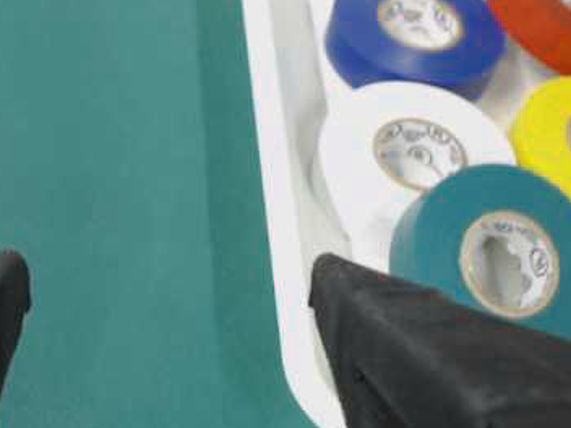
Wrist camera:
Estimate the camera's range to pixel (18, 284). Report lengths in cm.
15cm

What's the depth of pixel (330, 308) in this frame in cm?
15cm

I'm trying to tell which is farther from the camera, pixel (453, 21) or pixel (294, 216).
Pixel (453, 21)

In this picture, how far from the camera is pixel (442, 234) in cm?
36cm

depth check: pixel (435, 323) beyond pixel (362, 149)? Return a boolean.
False

